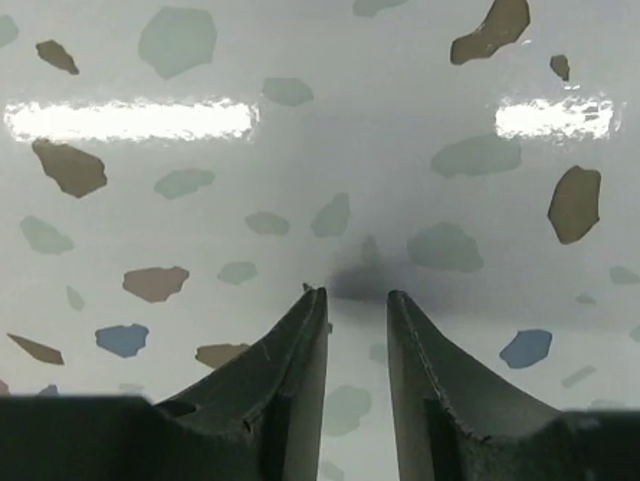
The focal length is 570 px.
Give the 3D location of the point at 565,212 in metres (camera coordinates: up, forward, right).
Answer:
(0.007, 0.134, 0.060)

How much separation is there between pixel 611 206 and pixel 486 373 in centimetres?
6.8

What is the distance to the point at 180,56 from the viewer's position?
0.13 metres

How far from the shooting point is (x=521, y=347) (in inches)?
6.17

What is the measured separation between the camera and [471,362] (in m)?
0.10

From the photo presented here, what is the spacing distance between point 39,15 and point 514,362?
0.493ft

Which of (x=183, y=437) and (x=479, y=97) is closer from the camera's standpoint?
(x=183, y=437)

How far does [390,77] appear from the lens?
126 mm

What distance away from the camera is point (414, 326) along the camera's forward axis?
0.11 meters

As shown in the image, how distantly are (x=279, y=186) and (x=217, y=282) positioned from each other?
1.44 inches

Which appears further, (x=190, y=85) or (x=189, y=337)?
(x=189, y=337)

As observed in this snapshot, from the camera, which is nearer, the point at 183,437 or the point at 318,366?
the point at 183,437

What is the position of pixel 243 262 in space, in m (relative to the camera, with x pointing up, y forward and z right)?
(-0.006, 0.157, -0.021)

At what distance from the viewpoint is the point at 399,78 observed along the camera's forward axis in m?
0.13

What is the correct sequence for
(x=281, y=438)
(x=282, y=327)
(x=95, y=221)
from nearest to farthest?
1. (x=281, y=438)
2. (x=282, y=327)
3. (x=95, y=221)

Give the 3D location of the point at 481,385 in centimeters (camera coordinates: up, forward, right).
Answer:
(-2.2, 8.4, 2.4)

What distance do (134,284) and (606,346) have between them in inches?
5.31

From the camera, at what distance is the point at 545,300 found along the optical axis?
5.82 inches

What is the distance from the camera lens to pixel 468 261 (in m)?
0.15

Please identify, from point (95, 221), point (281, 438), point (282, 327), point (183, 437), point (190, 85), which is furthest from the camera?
point (95, 221)

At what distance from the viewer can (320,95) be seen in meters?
0.13

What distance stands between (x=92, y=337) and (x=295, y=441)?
0.11 meters

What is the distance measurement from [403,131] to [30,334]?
134mm
